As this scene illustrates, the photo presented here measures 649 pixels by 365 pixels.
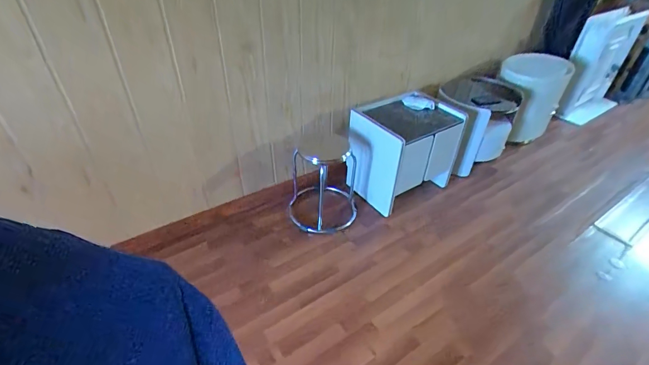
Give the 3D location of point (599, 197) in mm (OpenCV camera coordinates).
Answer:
(1613, 87, 2041)

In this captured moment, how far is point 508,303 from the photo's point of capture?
1.483 metres

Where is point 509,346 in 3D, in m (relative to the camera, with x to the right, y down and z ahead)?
(0.715, 0.631, 1.340)

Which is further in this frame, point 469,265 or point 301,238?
point 301,238

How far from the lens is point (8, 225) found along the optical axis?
0.552 ft

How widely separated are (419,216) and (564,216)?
31.25 inches

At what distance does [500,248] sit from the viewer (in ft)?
5.412

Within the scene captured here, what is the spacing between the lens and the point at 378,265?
163.5 centimetres

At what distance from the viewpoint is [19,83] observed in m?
1.185

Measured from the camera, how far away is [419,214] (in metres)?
1.885

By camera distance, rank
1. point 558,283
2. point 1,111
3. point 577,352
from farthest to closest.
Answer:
point 558,283
point 577,352
point 1,111

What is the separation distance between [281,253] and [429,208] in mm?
842

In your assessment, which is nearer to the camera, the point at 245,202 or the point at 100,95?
the point at 100,95

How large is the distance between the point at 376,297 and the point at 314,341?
334 millimetres

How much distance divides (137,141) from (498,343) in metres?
1.770

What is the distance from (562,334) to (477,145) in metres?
1.010

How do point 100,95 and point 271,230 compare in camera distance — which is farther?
point 271,230

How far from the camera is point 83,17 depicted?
1.167 m

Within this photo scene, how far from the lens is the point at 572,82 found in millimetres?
2340

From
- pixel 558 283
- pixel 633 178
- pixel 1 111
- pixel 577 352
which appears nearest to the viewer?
pixel 1 111

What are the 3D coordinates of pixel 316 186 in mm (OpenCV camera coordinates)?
(-42, 23, 1949)

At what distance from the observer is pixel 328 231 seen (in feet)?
5.871

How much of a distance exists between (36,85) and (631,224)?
275.5cm
